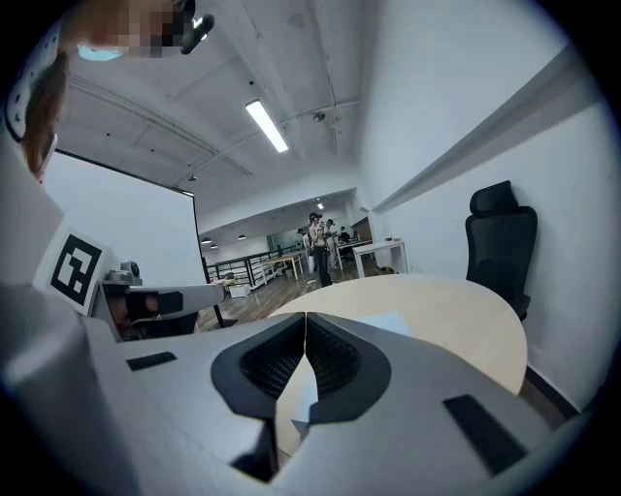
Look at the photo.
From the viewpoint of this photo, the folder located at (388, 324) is 35 centimetres away.
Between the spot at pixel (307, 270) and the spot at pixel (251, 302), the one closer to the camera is the spot at pixel (251, 302).
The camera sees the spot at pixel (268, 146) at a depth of 301 centimetres.
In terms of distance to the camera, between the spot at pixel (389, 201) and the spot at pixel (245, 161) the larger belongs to the spot at pixel (245, 161).
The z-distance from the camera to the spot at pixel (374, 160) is 212 centimetres.
